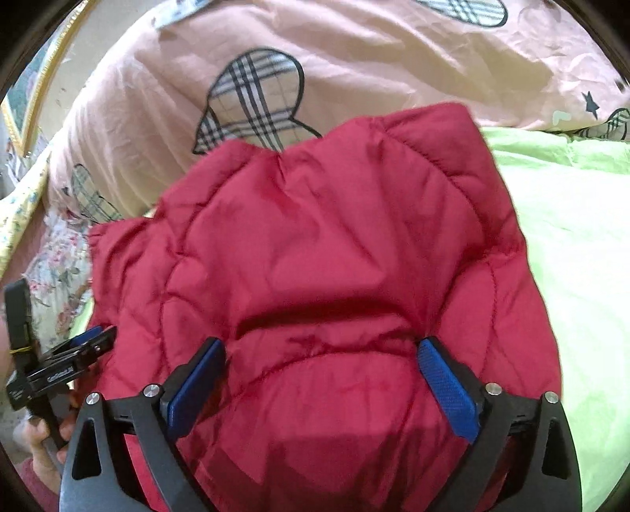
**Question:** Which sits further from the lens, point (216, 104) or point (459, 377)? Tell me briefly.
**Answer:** It would be point (216, 104).

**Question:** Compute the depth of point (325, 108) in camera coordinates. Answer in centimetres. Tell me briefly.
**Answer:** Maybe 22.7 cm.

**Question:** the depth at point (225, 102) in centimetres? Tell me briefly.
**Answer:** Somewhere near 22.3 cm.

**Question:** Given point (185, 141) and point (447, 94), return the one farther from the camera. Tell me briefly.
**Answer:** Point (185, 141) is deeper.

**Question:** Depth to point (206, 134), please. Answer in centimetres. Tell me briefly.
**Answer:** 25.9 cm, roughly.

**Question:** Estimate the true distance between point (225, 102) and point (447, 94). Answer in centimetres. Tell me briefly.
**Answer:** My estimate is 25.5 cm.

